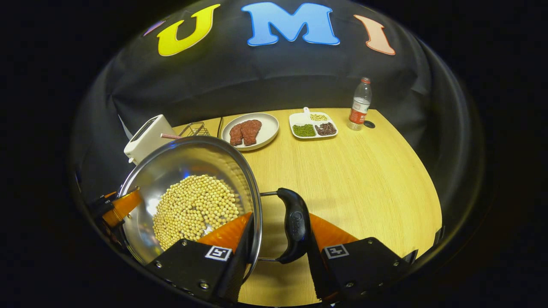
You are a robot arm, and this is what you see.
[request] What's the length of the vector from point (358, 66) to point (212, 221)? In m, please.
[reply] about 0.649 meters
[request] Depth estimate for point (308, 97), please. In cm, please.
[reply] about 47.8 centimeters
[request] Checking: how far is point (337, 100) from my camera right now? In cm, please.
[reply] about 47.3 centimeters
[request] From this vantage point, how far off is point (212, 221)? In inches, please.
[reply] about 6.1 inches
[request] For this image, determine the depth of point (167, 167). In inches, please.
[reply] about 7.4 inches
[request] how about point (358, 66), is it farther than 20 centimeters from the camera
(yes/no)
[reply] yes
